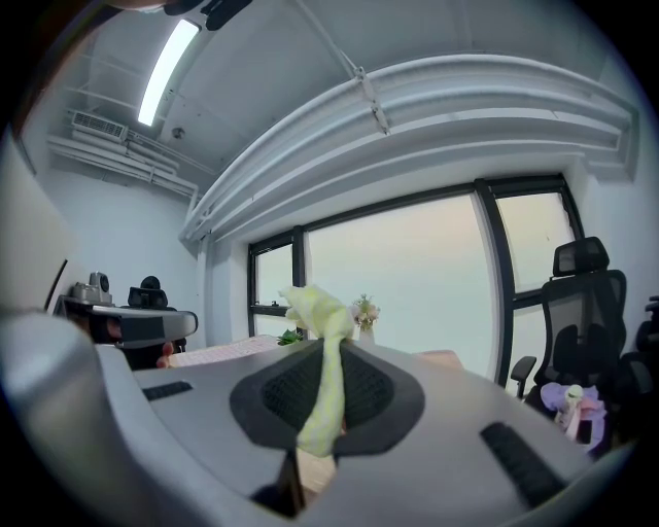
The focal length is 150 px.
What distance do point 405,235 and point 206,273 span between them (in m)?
2.748

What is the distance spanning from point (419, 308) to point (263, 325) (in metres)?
1.803

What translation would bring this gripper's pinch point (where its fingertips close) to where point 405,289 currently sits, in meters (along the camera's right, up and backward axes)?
(0.554, -0.146, -1.000)

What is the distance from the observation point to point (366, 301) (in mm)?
675

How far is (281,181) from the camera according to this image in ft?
4.068

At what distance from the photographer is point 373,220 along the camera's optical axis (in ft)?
4.295

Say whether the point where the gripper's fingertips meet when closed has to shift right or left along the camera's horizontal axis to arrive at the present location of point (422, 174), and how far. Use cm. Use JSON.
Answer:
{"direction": "right", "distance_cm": 60.5}

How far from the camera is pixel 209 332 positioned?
1.912m

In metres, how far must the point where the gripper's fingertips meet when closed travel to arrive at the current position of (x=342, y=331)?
0.014

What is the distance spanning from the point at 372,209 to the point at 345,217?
0.259 metres

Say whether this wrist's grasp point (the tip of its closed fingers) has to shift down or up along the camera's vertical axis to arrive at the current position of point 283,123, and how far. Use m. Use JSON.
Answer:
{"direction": "up", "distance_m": 0.872}

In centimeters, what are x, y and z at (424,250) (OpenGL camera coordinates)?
(69.4, 9.9, -107.3)

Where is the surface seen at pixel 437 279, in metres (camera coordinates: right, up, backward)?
(0.755, -0.115, -1.002)

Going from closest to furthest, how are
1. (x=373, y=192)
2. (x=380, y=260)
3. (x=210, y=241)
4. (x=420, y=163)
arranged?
1. (x=420, y=163)
2. (x=373, y=192)
3. (x=380, y=260)
4. (x=210, y=241)

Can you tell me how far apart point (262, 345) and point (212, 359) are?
35.5 centimetres

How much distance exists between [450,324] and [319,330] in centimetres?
122.5

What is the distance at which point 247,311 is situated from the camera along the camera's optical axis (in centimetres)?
193.3

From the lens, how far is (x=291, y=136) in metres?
0.763

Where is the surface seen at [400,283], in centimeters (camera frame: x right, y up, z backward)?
(51.5, -15.4, -113.5)

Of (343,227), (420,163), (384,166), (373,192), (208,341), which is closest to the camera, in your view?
(420,163)

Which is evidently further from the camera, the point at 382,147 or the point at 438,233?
the point at 438,233

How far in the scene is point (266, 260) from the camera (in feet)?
6.360

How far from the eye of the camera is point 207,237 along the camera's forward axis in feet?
6.793

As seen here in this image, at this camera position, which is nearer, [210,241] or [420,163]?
[420,163]

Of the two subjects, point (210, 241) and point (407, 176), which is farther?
point (210, 241)

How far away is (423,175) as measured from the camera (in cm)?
87.4

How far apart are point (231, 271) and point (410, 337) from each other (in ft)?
6.968
